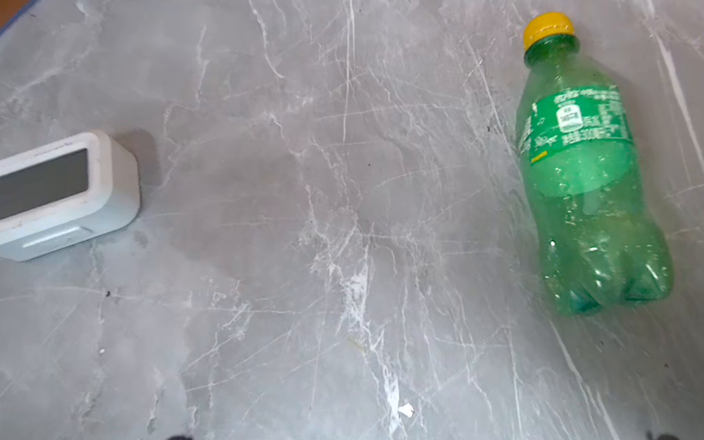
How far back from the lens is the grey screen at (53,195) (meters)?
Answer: 0.297
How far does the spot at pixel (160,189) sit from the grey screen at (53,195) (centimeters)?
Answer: 5.5
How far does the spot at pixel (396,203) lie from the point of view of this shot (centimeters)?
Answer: 28.3
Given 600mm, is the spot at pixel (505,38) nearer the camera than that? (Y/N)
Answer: Y
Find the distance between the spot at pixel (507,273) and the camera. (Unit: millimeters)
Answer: 257
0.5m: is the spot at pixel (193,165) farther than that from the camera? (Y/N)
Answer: N
